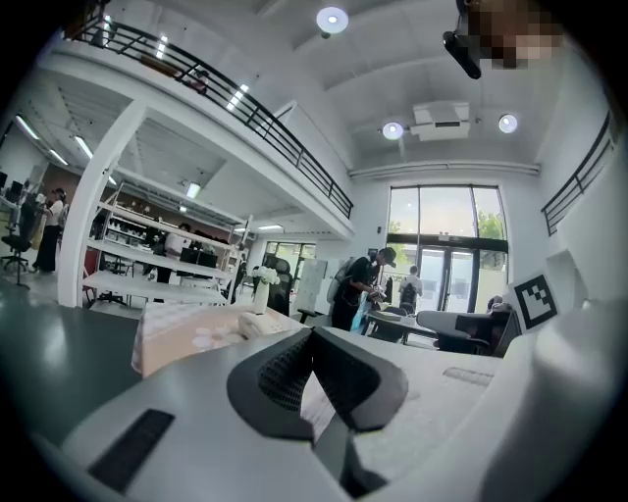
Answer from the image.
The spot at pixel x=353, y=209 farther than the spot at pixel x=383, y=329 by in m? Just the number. 2.78
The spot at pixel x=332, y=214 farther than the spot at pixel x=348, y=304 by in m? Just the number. 1.73
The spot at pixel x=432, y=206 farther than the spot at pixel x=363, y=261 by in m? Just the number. 1.72
